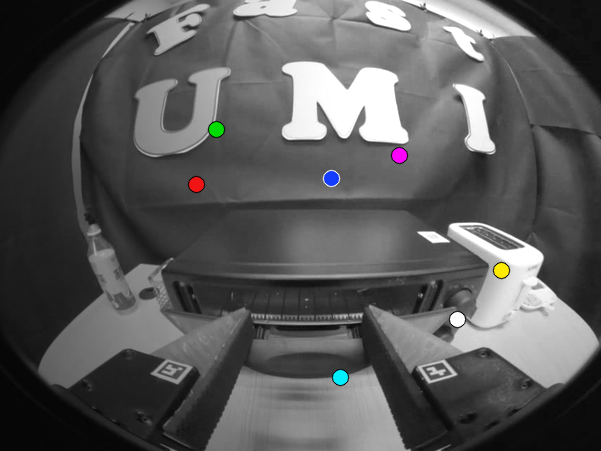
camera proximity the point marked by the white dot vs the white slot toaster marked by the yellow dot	The point marked by the white dot.
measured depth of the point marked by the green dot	518 mm.
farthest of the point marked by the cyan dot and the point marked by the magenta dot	The point marked by the magenta dot.
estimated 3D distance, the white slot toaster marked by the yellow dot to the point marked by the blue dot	439 mm.
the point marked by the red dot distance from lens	537 mm.
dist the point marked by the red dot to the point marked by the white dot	612 mm.
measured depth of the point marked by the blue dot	548 mm.
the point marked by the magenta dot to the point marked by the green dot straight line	488 mm.
